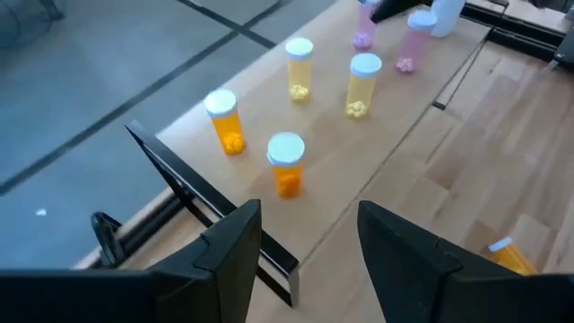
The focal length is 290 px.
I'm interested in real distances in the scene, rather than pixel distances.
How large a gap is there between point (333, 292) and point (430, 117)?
326mm

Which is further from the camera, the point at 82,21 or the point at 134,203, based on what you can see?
the point at 82,21

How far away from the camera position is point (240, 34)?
200.8 cm

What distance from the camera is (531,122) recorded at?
46.9cm

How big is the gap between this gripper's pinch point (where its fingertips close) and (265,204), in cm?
14.3

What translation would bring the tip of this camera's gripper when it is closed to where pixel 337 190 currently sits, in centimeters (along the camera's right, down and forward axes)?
(3.2, 0.4, 14.3)

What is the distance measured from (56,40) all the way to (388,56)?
260.0 cm

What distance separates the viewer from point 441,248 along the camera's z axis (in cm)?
7.0

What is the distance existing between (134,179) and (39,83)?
1.090 meters

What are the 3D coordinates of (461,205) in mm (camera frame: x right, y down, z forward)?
(237, 57, 396)

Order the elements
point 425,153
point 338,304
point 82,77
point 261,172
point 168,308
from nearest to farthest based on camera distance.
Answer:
point 168,308 < point 261,172 < point 338,304 < point 425,153 < point 82,77

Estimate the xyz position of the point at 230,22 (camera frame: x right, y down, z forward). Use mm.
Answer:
(-420, -1023, 2095)

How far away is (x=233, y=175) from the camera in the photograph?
266 mm

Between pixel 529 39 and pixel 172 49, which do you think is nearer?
pixel 529 39

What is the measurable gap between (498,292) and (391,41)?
366 mm

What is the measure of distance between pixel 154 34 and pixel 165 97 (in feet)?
2.214

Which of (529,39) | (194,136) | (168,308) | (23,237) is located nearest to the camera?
(168,308)

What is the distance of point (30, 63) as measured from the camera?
193.9 cm

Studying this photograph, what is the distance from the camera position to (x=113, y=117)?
1.645 m

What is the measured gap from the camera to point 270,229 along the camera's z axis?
0.236 m

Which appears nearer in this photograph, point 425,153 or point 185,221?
point 185,221

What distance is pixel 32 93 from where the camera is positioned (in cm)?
177.9

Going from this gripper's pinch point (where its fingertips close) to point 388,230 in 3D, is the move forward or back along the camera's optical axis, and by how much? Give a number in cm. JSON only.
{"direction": "back", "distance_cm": 2.7}

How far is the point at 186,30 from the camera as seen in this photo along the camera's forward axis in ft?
6.791

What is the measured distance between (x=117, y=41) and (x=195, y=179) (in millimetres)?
2302

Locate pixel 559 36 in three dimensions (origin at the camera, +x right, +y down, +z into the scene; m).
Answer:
(0.517, -0.244, 0.551)

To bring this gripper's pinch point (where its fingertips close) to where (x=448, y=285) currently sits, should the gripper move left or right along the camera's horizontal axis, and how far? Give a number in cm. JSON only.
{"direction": "right", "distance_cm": 2.2}
